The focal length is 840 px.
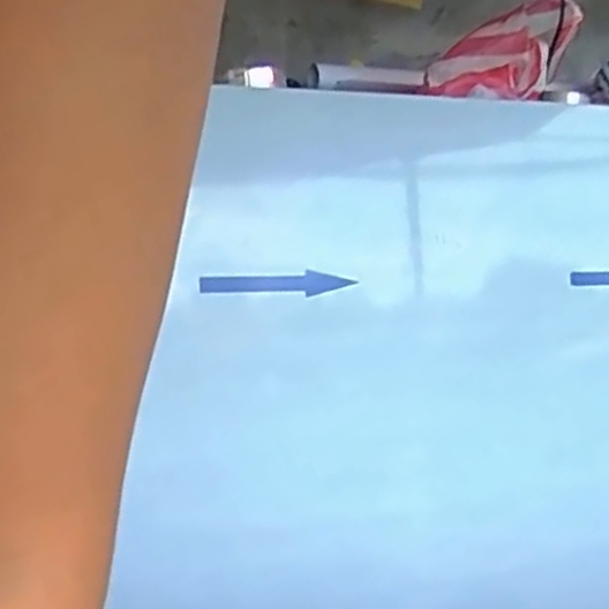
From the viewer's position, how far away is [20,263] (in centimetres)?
20.6

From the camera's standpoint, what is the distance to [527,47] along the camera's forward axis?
49.75 inches

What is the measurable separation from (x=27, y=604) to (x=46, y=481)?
0.124 ft

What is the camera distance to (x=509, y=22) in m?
1.355

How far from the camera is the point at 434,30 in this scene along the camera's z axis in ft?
5.636

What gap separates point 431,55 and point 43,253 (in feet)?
5.318

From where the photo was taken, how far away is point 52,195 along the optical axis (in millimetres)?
204

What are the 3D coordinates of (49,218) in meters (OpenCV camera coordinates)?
(-0.062, -0.021, 0.206)

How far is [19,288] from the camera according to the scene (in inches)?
8.18

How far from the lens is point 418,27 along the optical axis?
174.8cm

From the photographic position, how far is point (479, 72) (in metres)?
1.277

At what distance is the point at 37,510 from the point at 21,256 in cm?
7.1

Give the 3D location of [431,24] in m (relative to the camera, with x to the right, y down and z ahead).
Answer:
(0.263, -0.576, 1.724)

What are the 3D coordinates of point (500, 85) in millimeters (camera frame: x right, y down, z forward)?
(281, -314, 1197)

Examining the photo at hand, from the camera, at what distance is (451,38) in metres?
1.677

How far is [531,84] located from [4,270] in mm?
1189

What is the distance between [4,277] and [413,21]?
168.5 cm
